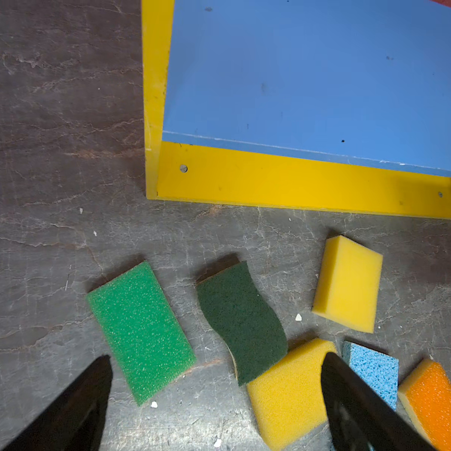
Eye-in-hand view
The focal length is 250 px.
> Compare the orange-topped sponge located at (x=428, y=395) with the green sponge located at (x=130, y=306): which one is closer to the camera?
green sponge
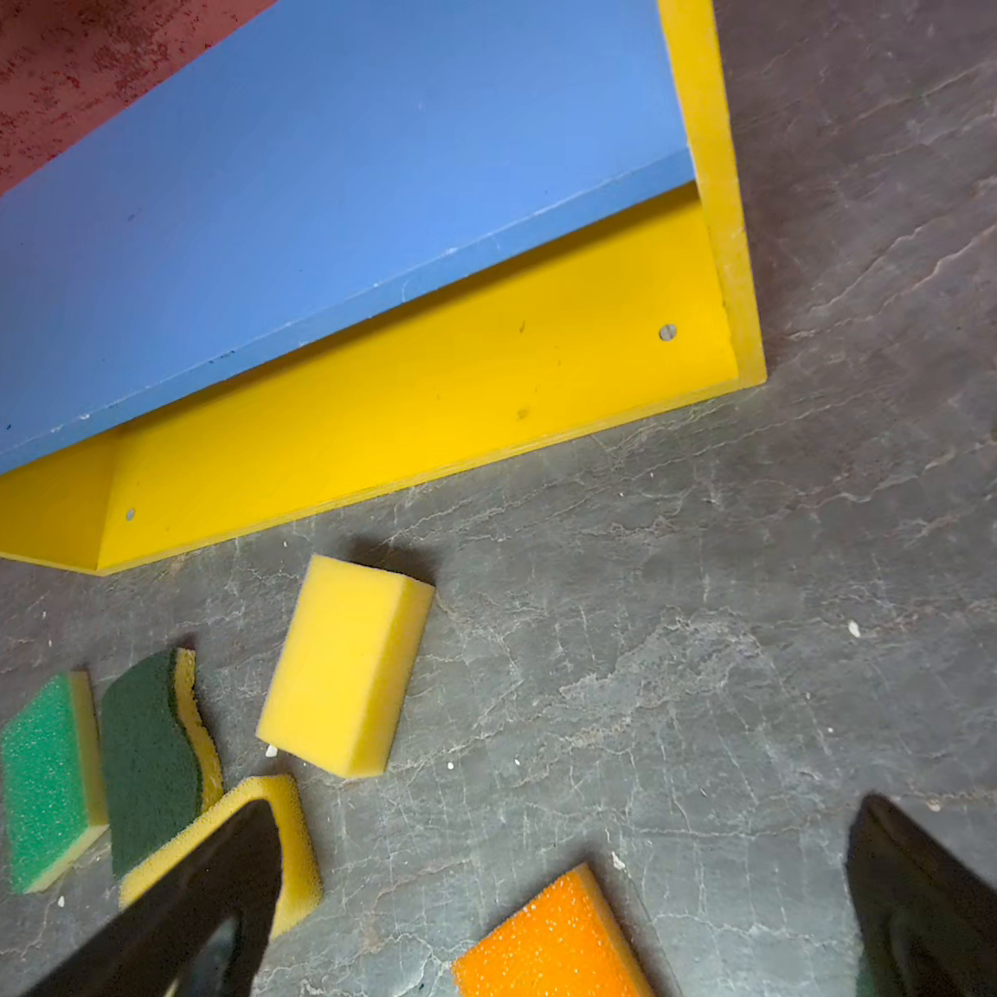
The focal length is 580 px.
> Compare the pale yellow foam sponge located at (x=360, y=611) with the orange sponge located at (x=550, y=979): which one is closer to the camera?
orange sponge
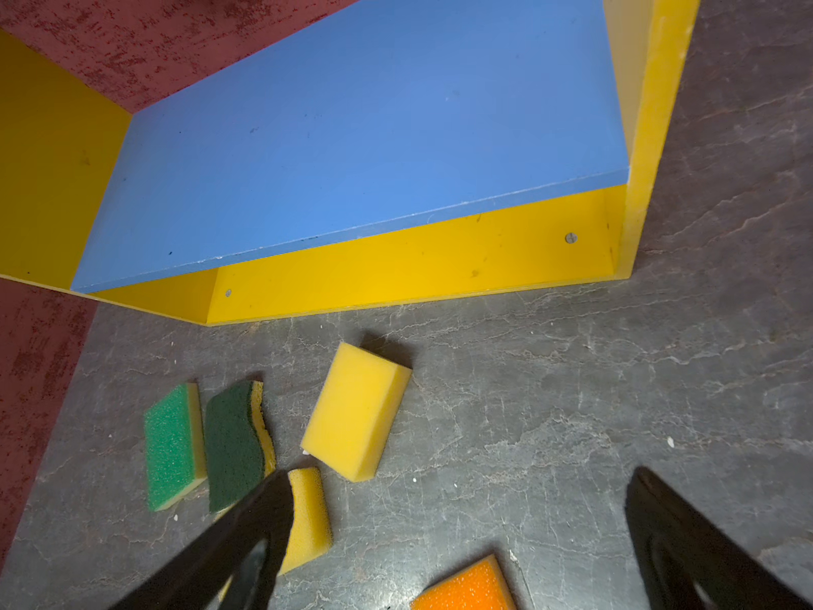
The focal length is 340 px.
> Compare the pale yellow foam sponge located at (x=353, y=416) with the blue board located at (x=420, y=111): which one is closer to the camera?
blue board
